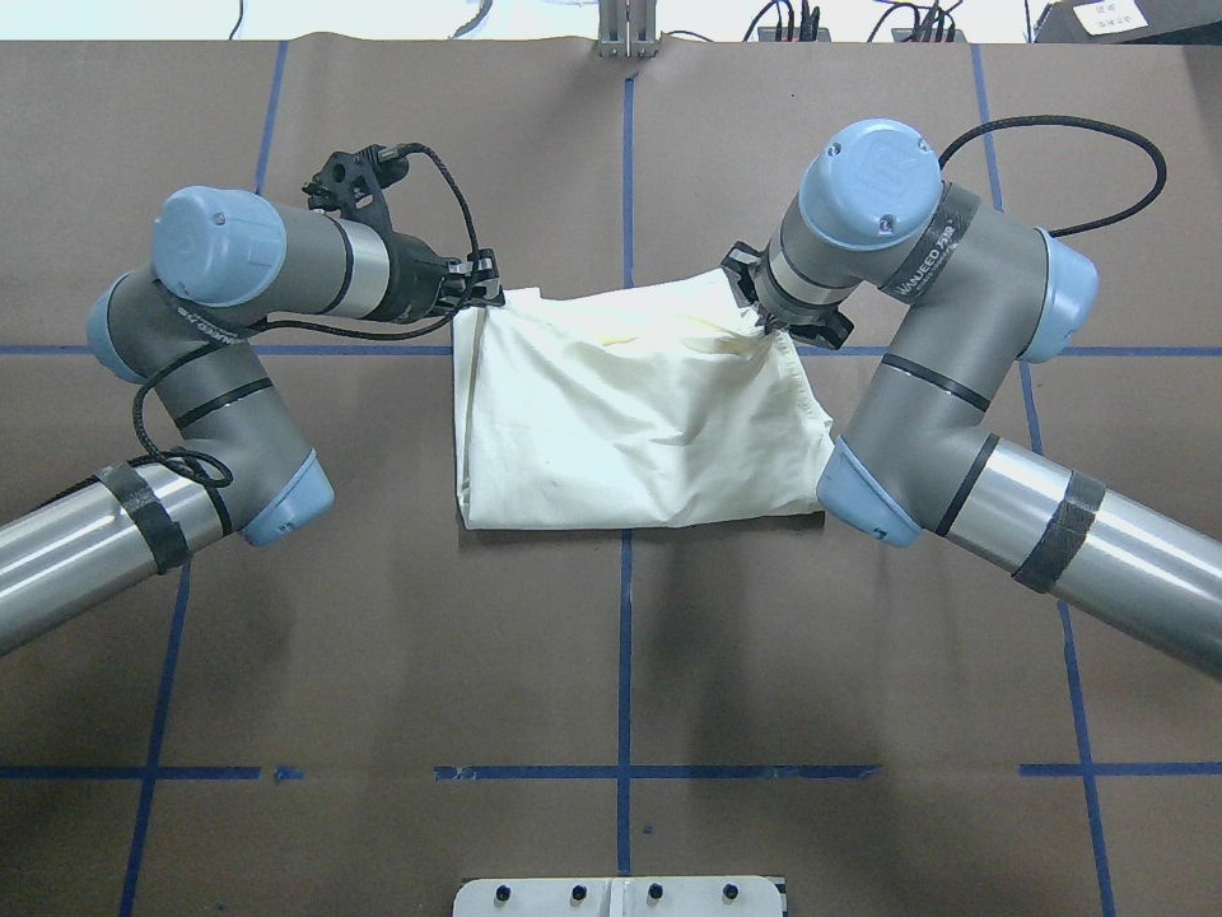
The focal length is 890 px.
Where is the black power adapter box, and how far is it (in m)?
(1060, 22), 1.120 m
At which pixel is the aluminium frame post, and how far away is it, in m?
(626, 28), 0.992 m
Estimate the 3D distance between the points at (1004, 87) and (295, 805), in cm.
104.1
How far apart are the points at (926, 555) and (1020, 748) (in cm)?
18.1
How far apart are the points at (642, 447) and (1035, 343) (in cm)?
38.0
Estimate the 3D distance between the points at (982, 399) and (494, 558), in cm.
45.7
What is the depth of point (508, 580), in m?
0.819
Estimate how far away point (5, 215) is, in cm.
94.0
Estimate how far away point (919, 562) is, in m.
0.824
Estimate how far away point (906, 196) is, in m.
0.525
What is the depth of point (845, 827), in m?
0.743
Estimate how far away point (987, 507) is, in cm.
54.8
